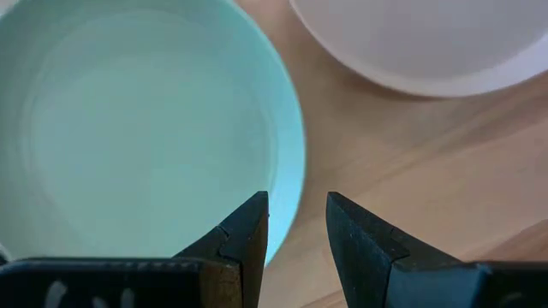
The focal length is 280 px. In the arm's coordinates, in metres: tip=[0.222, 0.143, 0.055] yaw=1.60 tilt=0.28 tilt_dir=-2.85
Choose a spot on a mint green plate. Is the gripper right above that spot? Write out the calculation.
Mint green plate: pixel (151, 122)
Spot straight below the gripper: (300, 184)
Error right in the image ≈ -0.096 m
Error up in the image ≈ 0.035 m
Image right, in the arm's axes = (cos(yaw), sin(yaw)) = (cos(1.60), sin(1.60)) = (-0.029, 1.000)
Image up, in the arm's axes = (-sin(yaw), cos(yaw)) = (-1.000, -0.029)
Move = error right · image right + error up · image up = -0.096 · (-0.029, 1.000) + 0.035 · (-1.000, -0.029) = (-0.032, -0.097) m
Goal = tip + move = (0.222, 0.143) + (-0.032, -0.097) = (0.190, 0.046) m
Length of the move = √((-0.032)² + (-0.097)²) = 0.102 m
Lined up (within 0.02 m)? 0.102 ≥ 0.02, so no
